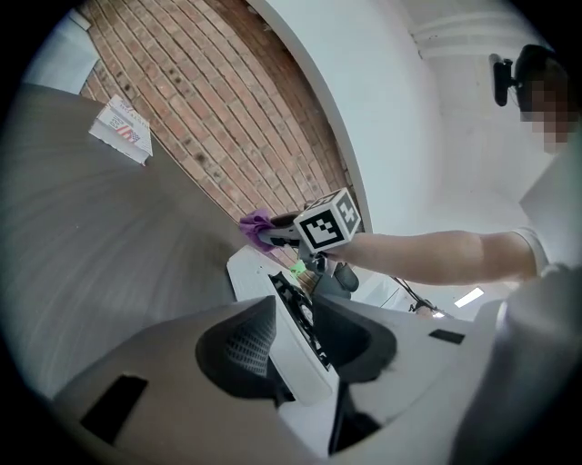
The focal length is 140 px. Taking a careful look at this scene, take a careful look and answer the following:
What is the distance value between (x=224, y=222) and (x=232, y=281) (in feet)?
1.046

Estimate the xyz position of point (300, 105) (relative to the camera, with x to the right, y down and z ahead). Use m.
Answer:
(0.033, -0.593, 0.522)

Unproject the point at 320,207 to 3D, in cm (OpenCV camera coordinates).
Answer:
(3.7, -3.1, 18.4)

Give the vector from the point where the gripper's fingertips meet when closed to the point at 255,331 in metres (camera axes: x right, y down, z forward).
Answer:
(-0.032, 0.009, -0.038)

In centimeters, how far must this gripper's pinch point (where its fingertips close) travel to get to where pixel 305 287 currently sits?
112.0

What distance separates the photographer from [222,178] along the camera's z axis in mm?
541

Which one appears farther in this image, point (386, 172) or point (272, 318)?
point (386, 172)

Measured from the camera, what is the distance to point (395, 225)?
111.0 centimetres

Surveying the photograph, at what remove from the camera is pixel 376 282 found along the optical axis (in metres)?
1.446

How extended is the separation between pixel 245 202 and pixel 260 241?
0.398 metres

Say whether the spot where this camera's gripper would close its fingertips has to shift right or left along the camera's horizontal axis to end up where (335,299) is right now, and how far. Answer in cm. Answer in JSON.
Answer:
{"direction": "right", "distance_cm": 1.9}

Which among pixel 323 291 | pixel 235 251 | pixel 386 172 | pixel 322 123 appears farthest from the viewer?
pixel 323 291

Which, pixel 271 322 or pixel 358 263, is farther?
pixel 358 263

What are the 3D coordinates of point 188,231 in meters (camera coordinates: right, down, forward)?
(-0.242, 0.003, 0.272)

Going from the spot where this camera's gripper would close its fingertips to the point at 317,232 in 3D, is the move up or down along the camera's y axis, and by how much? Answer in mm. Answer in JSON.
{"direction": "up", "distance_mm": 50}

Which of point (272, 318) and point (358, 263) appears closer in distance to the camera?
point (272, 318)

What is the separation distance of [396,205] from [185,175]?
1386mm

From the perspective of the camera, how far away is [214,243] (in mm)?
341

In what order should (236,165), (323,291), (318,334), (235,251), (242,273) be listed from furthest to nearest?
(323,291)
(236,165)
(235,251)
(242,273)
(318,334)

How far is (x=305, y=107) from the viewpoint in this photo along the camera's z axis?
53.3 centimetres

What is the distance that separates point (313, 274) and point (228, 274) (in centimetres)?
90.5

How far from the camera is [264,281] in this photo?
0.255 meters

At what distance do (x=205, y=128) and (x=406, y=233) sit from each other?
77.71 inches

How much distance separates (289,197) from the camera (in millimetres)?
721

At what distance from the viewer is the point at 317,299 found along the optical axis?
92 millimetres

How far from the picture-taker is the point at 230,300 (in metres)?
0.242

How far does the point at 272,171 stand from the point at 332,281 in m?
0.922
